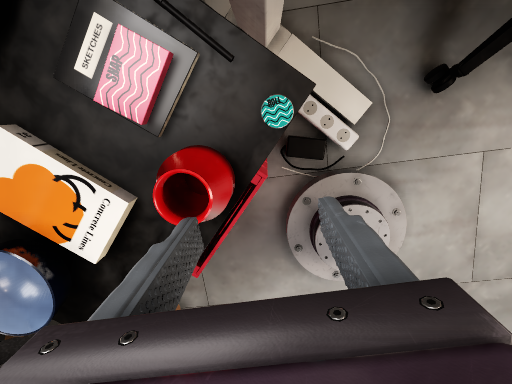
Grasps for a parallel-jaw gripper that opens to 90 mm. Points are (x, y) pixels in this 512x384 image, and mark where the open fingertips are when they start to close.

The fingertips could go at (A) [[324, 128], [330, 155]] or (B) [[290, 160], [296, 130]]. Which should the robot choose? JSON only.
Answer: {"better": "B", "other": "slips"}

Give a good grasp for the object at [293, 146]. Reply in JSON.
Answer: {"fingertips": [[303, 160], [307, 133]]}

